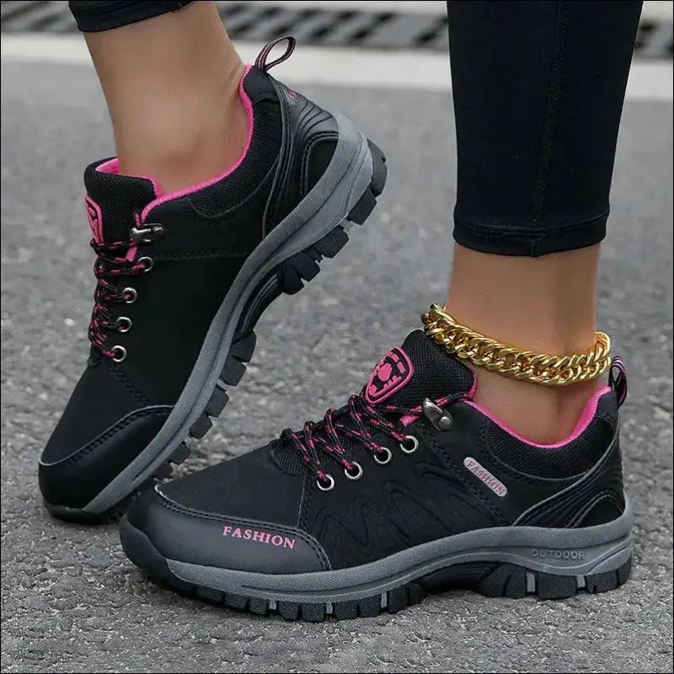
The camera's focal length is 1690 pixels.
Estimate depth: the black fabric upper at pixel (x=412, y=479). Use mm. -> I'd estimate 863 millimeters.
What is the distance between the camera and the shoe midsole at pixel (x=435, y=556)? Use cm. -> Maybe 86.5 centimeters.
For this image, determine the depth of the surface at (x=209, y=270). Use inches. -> About 37.6 inches.
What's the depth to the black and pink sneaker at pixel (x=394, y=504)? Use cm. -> 86.2 centimeters from the camera.
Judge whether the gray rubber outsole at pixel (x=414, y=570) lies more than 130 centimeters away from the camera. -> no
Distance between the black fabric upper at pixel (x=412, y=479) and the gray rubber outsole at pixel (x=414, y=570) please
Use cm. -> Approximately 4.7 centimeters.
